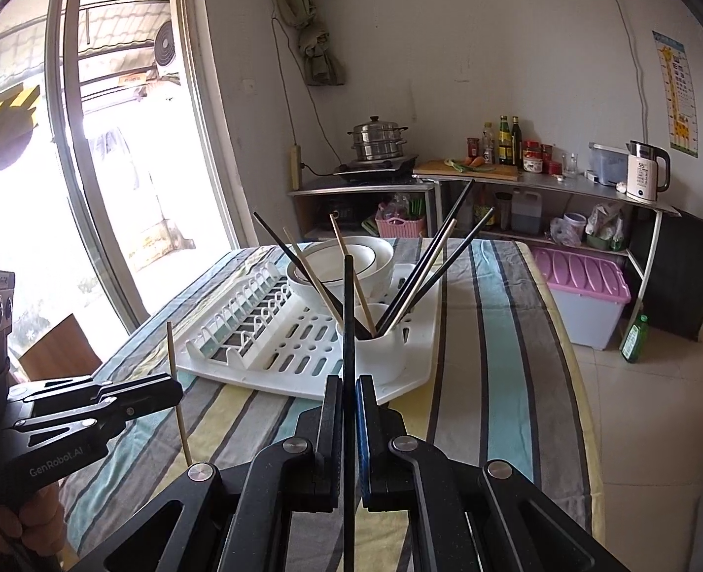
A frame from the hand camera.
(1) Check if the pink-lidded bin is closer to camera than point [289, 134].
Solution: Yes
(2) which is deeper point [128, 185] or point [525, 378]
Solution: point [128, 185]
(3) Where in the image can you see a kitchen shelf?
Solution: [545, 183]
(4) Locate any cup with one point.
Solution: [380, 350]
